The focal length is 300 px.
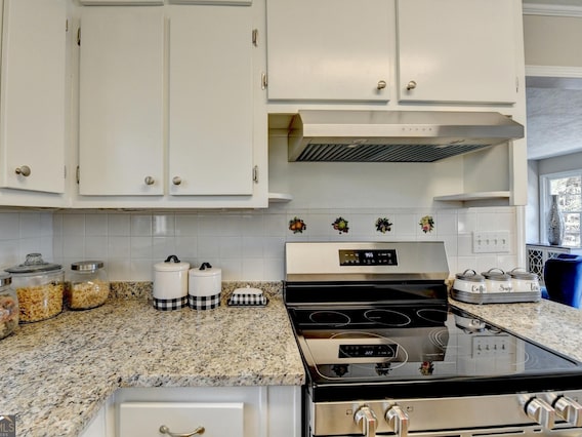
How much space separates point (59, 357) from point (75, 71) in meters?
1.01

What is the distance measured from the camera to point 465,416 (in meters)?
0.79

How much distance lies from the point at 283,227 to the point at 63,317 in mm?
1002

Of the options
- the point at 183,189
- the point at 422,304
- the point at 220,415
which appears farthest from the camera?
the point at 422,304

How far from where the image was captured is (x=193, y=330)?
1.03 m

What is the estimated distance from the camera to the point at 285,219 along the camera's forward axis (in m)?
1.52

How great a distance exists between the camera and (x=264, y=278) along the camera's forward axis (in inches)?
59.2

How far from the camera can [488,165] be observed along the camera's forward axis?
57.1 inches

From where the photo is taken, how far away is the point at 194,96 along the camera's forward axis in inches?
44.9

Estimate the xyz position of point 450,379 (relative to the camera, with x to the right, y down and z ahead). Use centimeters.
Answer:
(41, 42, 80)

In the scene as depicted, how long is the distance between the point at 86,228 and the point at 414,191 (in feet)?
5.45

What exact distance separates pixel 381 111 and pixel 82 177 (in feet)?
3.90

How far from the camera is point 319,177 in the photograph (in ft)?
5.05

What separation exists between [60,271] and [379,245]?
1416 mm

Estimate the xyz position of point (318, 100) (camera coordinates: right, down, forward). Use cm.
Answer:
(11, -47, 120)

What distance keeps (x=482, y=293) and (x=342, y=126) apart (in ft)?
3.38

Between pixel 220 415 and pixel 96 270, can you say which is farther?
pixel 96 270

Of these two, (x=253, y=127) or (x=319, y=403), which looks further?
(x=253, y=127)

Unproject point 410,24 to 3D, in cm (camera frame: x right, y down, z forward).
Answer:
(48, -78, 122)

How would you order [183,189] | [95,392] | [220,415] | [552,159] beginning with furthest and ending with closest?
[552,159] > [183,189] > [220,415] > [95,392]

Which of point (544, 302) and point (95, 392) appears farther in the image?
point (544, 302)

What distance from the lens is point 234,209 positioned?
1344 mm

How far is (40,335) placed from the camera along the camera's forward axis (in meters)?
0.97
